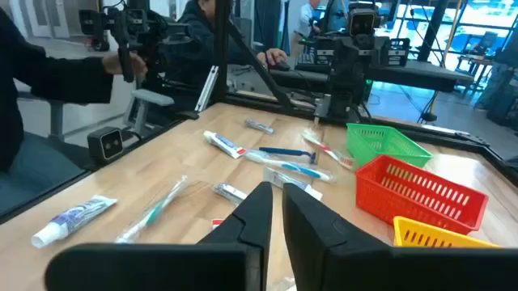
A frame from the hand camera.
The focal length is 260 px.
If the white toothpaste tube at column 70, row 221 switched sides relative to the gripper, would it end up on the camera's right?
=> yes
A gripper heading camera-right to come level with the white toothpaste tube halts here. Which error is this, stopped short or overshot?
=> overshot
